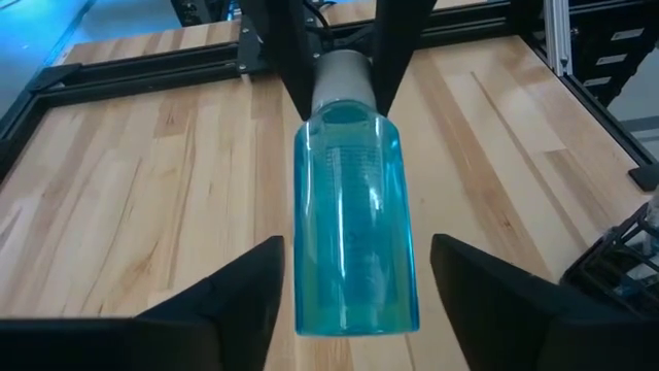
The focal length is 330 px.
I want to know how far the bottle at (355, 278) is from the camera. Give it in cm. The depth is 8.9 cm.
left/right distance from the fingertips to the bottle at (355, 278)
Give it in cm. 0.4 cm left to line up with the bottle at (355, 278).
